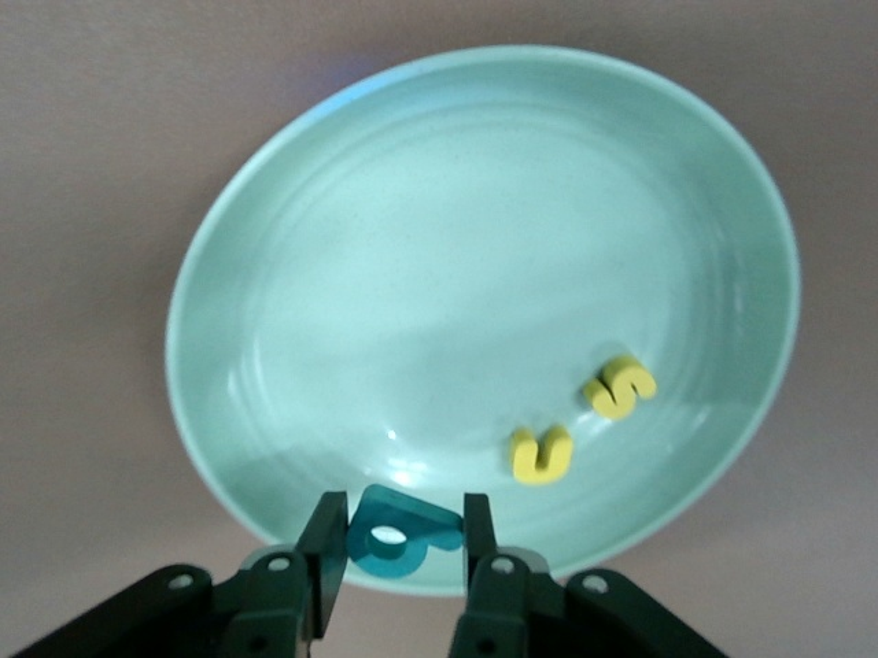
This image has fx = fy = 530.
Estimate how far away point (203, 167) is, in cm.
15.0
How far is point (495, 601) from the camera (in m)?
0.103
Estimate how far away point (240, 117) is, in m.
0.146
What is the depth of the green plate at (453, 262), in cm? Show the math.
Physical size ≈ 19.0 cm
Edges: (180, 268), (793, 338)
Size in pixels = √((793 - 180)² + (338 - 268)²) = 617 px
Depth = focal length × physical size / size in pixels = 530 × 19.0 / 617 = 16.3 cm
